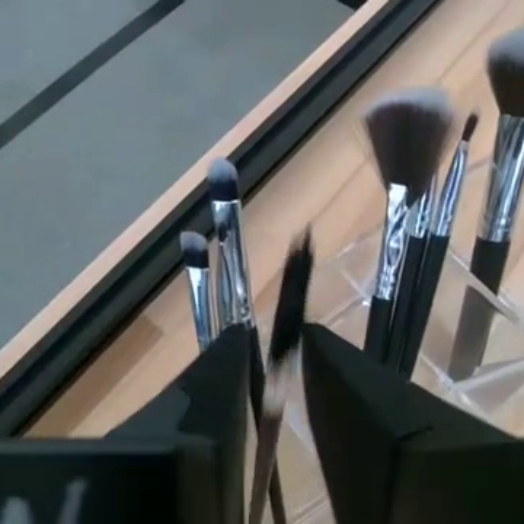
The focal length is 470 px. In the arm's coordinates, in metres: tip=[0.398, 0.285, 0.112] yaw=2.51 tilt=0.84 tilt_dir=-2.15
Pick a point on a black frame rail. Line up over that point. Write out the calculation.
Black frame rail: at (246, 160)
Spot straight below the gripper: (275, 428)
Offset right in the picture ≈ -0.010 m
Offset up in the picture ≈ 0.137 m
Picture right, in the arm's axes = (cos(yaw), sin(yaw)) = (cos(2.51), sin(2.51)) = (-0.807, 0.590)
Picture up, in the arm's axes = (-sin(yaw), cos(yaw)) = (-0.590, -0.807)
Move = offset right × picture right + offset up × picture up = -0.010 × (-0.807, 0.590) + 0.137 × (-0.590, -0.807) = (-0.073, -0.116) m
Target = tip + move = (0.398, 0.285) + (-0.073, -0.116) = (0.325, 0.169) m
Distance to move = √((-0.073)² + (-0.116)²) = 0.137 m
Lined up before moving (within 0.02 m)? 0.137 ≥ 0.02, so no
